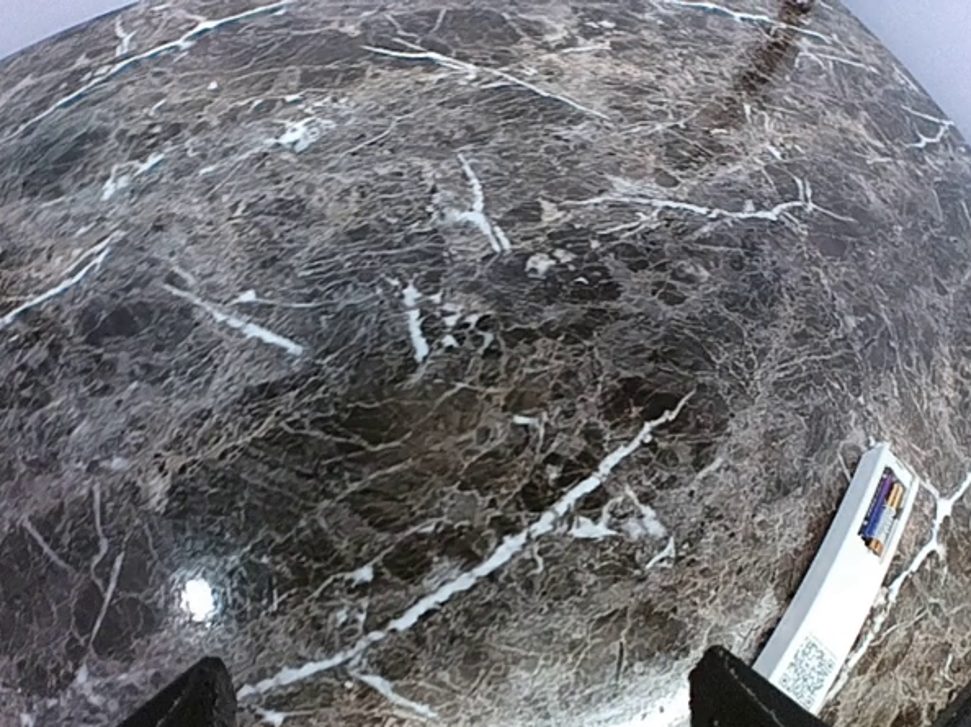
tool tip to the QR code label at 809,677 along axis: 0.062 m.
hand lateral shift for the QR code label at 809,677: Right: 0.155 m.
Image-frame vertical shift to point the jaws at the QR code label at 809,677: Down.
